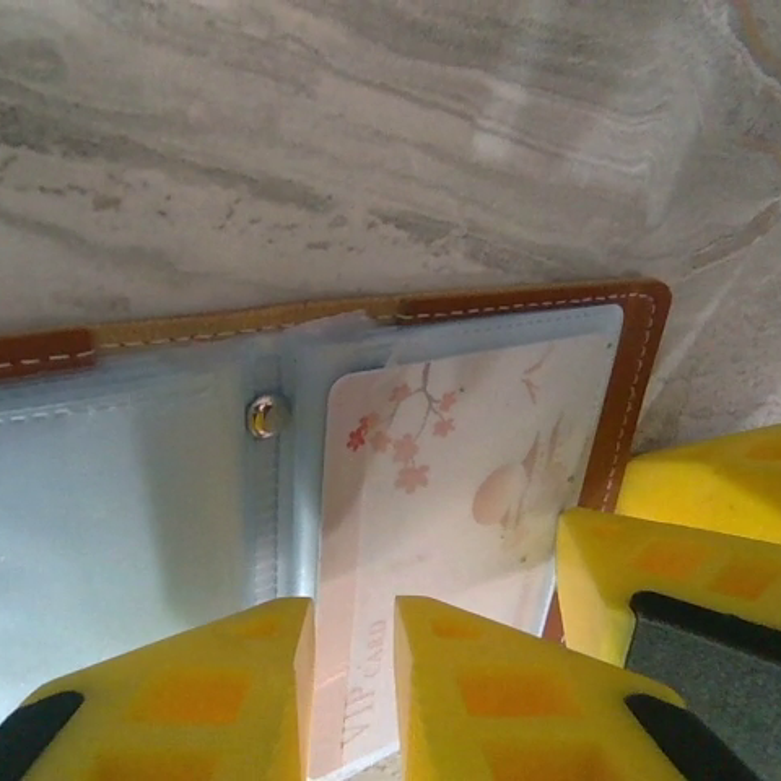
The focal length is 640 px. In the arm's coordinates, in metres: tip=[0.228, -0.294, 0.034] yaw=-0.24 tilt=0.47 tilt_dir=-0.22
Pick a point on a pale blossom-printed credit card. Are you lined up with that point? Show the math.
Pale blossom-printed credit card: at (467, 472)
Spot straight below the gripper: (317, 577)
Error right in the picture ≈ 0.029 m
Error up in the picture ≈ 0.012 m
Picture right, in the arm's axes = (cos(yaw), sin(yaw)) = (cos(-0.24), sin(-0.24)) = (0.971, -0.238)
Picture up, in the arm's axes = (-sin(yaw), cos(yaw)) = (0.238, 0.971)
Move = error right * picture right + error up * picture up = 0.029 * (0.971, -0.238) + 0.012 * (0.238, 0.971) = (0.031, 0.005) m
Target = tip + move = (0.228, -0.294) + (0.031, 0.005) = (0.259, -0.289) m
Distance to move = sqrt(0.031^2 + 0.005^2) = 0.031 m
Lined up (within 0.02 m)? 0.031 >= 0.02, so no
